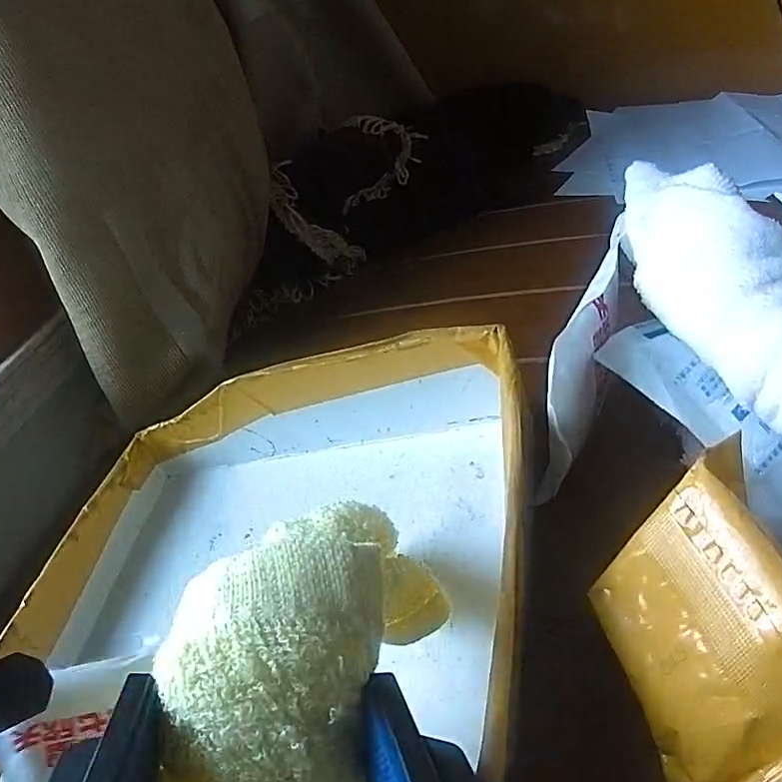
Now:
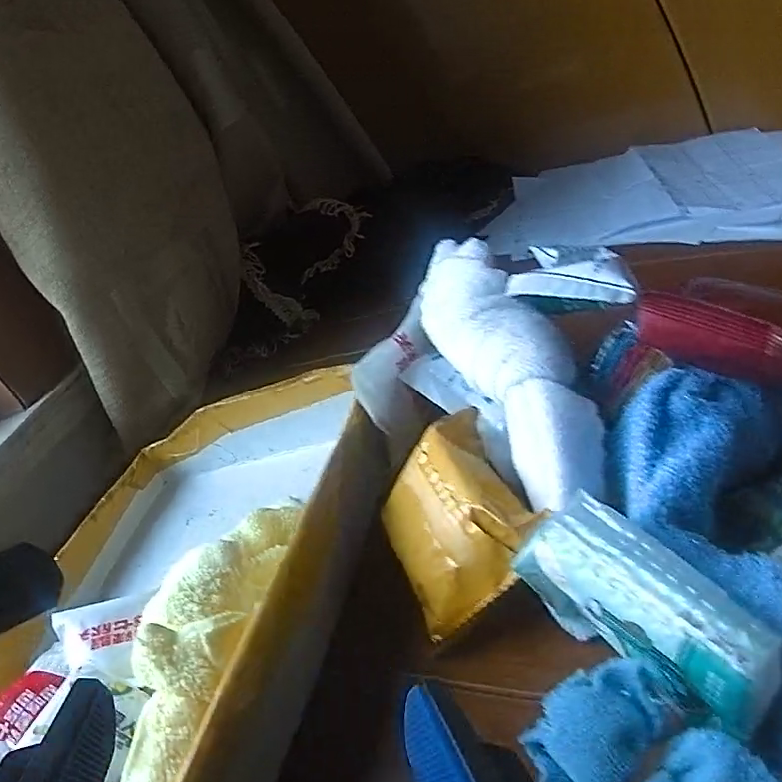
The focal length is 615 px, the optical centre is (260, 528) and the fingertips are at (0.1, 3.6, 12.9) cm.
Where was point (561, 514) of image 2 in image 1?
out of view
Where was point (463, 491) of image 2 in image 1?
[770, 592]
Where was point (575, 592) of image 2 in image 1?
out of view
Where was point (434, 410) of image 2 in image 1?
[657, 421]
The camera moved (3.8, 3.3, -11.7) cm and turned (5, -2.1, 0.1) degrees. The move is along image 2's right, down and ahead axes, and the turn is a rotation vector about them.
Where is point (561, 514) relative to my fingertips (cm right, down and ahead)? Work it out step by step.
Same point in image 1: out of view, so can't triangulate
Depth ≈ 15.3 cm
Right of the camera ≈ 8.2 cm
Down from the camera ≈ -0.4 cm
Offset = (right, down, depth) - fingertips = (8.2, -0.4, 15.3) - (0.1, 3.6, 12.9) = (8.1, -4.0, 2.4) cm
Between the fingers? no
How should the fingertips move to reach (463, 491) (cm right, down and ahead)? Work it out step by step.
Same point in image 1: (770, 592)
Lens distortion: too large to triangulate
Depth ≈ 20.2 cm
Right of the camera ≈ 6.9 cm
Down from the camera ≈ -1.3 cm
Offset = (right, down, depth) - fingertips = (6.9, -1.3, 20.2) - (0.1, 3.6, 12.9) = (6.8, -4.9, 7.3) cm
Between the fingers? no
